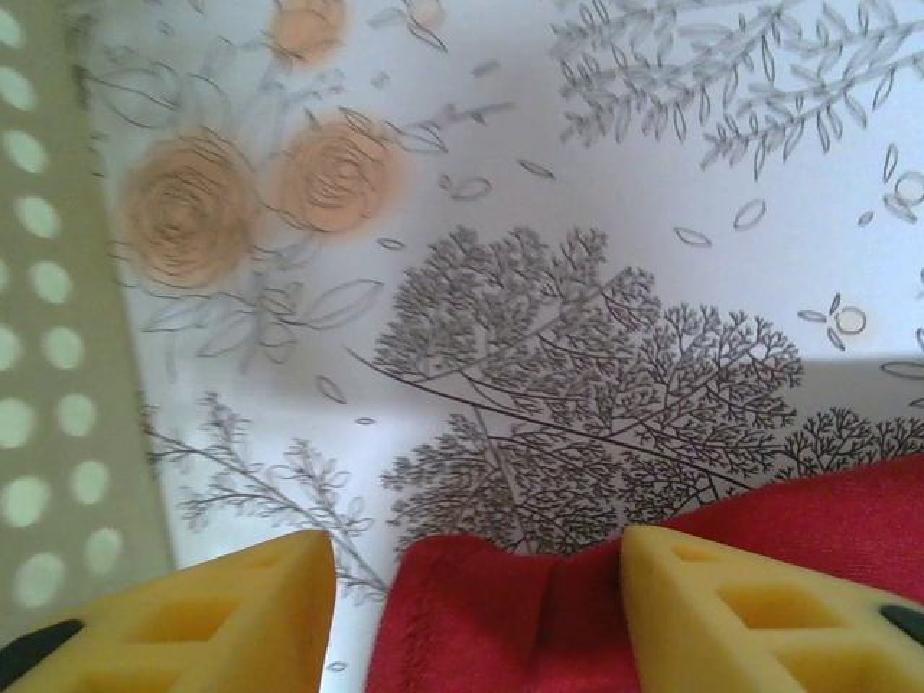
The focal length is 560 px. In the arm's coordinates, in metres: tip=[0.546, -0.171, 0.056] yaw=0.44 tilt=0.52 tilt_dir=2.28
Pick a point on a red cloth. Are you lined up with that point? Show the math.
Red cloth: pixel (488, 620)
Where the gripper would land: (499, 507)
Offset right in the image ≈ 0.000 m
Offset up in the image ≈ -0.017 m
Image right, in the arm's axes = (cos(yaw), sin(yaw)) = (cos(0.44), sin(0.44)) = (0.905, 0.426)
Image up, in the arm's axes = (-sin(yaw), cos(yaw)) = (-0.426, 0.905)
Move = offset right × image right + offset up × image up = 0.000 × (0.905, 0.426) + (-0.017) × (-0.426, 0.905) = (0.007, -0.015) m
Goal = tip + move = (0.546, -0.171) + (0.007, -0.015) = (0.553, -0.186) m
Length of the move = √(0.007² + (-0.015)²) = 0.017 m
Lined up (within 0.02 m)? 0.017 < 0.02, so yes
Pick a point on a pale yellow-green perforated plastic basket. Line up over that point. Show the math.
Pale yellow-green perforated plastic basket: pixel (81, 516)
Where the gripper would land: (499, 507)
Offset right in the image ≈ -0.084 m
Offset up in the image ≈ 0.002 m
Image right, in the arm's axes = (cos(yaw), sin(yaw)) = (cos(0.44), sin(0.44)) = (0.905, 0.426)
Image up, in the arm's axes = (-sin(yaw), cos(yaw)) = (-0.426, 0.905)
Move = offset right × image right + offset up × image up = -0.084 × (0.905, 0.426) + 0.002 × (-0.426, 0.905) = (-0.077, -0.034) m
Goal = tip + move = (0.546, -0.171) + (-0.077, -0.034) = (0.469, -0.205) m
Length of the move = √((-0.077)² + (-0.034)²) = 0.084 m
Lined up already (within 0.02 m)? 0.084 ≥ 0.02, so no
